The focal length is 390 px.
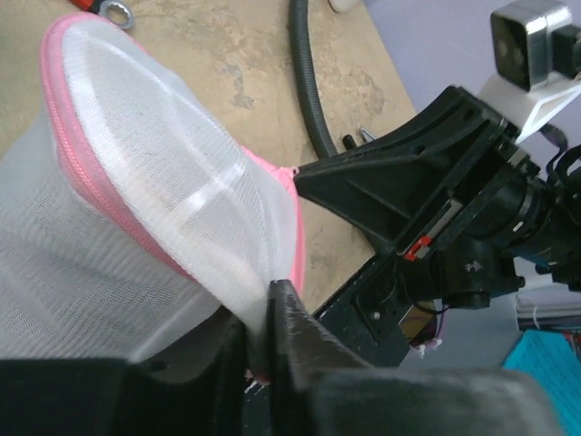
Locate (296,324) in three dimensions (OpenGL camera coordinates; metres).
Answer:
(0.001, -0.028, -0.101)

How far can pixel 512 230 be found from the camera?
0.843ft

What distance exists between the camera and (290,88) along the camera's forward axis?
498 mm

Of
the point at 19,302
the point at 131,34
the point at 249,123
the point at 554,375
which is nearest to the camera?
the point at 19,302

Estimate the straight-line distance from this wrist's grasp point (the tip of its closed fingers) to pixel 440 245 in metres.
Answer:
0.15

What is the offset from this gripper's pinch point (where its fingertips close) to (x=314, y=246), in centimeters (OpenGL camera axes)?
(3.7, -0.7, -31.2)

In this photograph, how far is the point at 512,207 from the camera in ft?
0.82

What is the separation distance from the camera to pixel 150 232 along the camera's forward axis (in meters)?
0.11

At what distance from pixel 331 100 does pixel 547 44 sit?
1.167ft

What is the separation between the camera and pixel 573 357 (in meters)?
0.77

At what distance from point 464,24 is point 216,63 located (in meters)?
0.42

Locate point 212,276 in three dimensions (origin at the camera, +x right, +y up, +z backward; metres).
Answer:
(-0.023, -0.017, -0.115)

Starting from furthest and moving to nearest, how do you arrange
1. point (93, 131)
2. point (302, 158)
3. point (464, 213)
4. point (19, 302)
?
point (302, 158) → point (464, 213) → point (19, 302) → point (93, 131)

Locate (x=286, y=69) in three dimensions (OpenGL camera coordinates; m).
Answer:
(-0.005, 0.190, -0.499)

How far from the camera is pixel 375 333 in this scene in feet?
1.56

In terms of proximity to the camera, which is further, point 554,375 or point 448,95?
point 554,375

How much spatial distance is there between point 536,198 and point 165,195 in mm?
241

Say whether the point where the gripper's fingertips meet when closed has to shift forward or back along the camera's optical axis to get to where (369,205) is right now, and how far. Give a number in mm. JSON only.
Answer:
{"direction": "forward", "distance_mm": 110}

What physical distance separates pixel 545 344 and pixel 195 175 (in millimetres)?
836

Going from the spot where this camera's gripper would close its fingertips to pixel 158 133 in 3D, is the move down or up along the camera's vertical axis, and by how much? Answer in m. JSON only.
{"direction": "up", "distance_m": 0.053}

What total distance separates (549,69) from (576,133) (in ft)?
1.53

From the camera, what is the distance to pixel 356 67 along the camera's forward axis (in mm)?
599

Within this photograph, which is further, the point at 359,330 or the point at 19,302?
the point at 359,330

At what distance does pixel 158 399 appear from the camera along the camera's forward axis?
4.4cm

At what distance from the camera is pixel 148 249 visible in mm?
113

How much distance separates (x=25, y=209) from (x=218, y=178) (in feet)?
0.21
